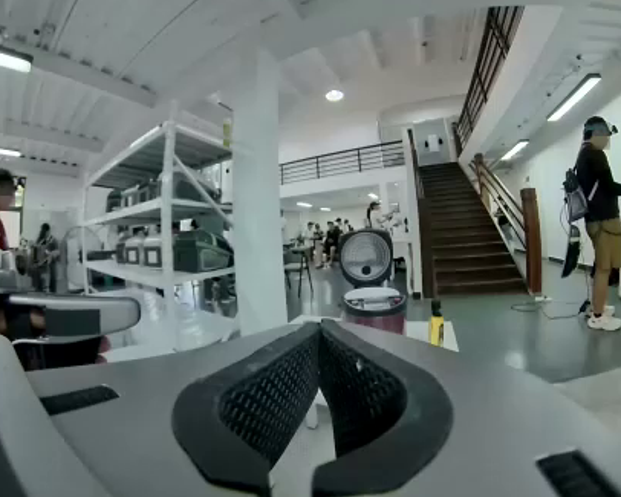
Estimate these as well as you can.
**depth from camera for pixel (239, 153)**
1.40 metres

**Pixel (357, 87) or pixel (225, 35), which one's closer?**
pixel (225, 35)

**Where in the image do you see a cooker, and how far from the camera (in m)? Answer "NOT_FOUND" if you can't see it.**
(373, 306), 0.77 metres

